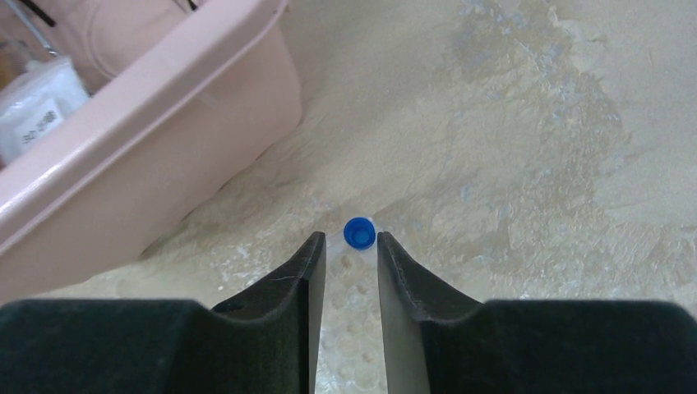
What's the depth of pixel column 73, row 118 in this frame, in mm? A rough figure will do. Leave out the unit.
96

Can you tell how far pixel column 484, row 168 is from the camera, in mm? A rough figure will do. Leave out the unit.
229

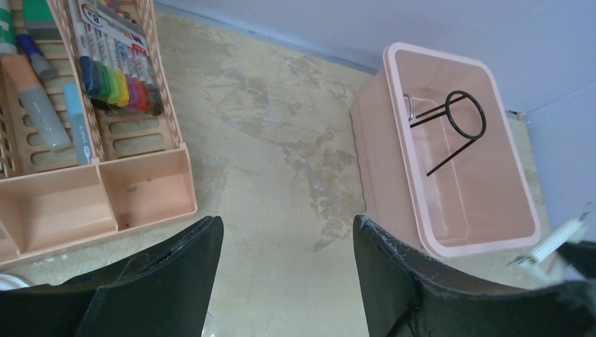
What's the depth of pixel column 410, row 258 in this frame, in mm? A rough figure will do. Leave out the unit.
91

Can you tell how far pixel column 306, row 253 is from the camera, in mm? A rough figure will do. Leave out the unit.
429

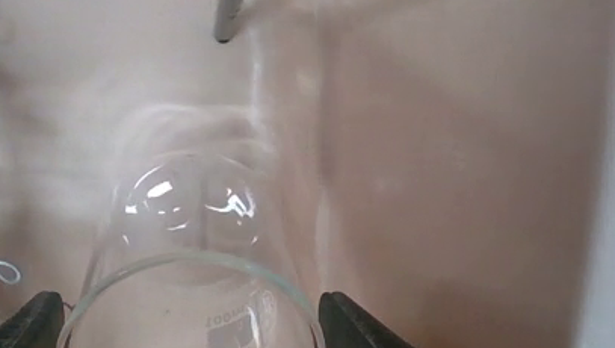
What's the depth of pixel column 17, row 264 in this frame, in mm? A rough figure will do. Leave out the unit.
212

Can you tell how far pixel column 286, row 129 is from the camera, in mm? A rough figure will do. Leave out the unit.
219

